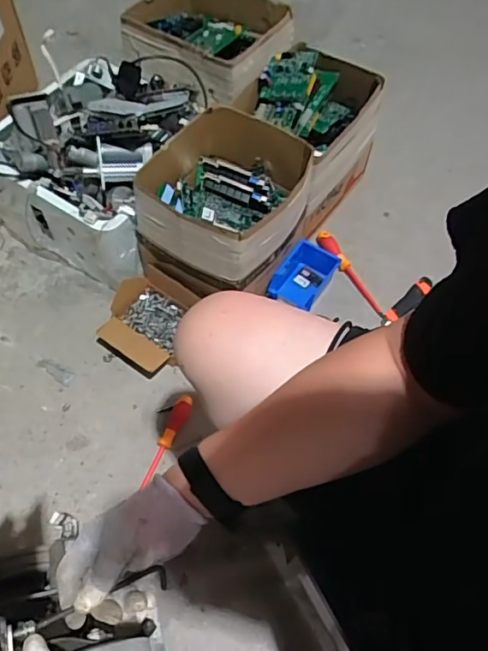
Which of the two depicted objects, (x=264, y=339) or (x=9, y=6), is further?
(x=9, y=6)

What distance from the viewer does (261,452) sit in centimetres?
43.8

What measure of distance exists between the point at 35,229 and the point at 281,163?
0.542 meters

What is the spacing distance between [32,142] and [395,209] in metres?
0.813

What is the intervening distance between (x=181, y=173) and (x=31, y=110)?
30.0 centimetres

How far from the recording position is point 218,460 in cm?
44.4

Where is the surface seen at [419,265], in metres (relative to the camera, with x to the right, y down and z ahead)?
(0.393, -0.131, 1.201)

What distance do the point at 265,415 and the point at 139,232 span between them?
2.291ft

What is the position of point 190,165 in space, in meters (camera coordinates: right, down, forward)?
(-0.107, -0.314, 1.074)

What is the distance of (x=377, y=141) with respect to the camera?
1264mm

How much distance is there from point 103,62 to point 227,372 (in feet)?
2.896

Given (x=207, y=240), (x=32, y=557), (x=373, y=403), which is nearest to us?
(x=373, y=403)

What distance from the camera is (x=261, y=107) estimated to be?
1.131m

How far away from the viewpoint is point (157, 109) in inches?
41.54

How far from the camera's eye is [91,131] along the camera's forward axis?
993 millimetres

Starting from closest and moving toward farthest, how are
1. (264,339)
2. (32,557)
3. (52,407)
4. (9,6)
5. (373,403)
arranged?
(373,403), (264,339), (32,557), (52,407), (9,6)

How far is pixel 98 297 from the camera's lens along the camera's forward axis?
1.165m

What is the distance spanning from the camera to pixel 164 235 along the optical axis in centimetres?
98.5

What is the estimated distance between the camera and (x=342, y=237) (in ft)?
4.071

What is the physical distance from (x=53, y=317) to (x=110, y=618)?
81.0 centimetres

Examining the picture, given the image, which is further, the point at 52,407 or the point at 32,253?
the point at 32,253

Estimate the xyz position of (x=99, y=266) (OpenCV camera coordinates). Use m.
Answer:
(-0.309, -0.123, 1.129)
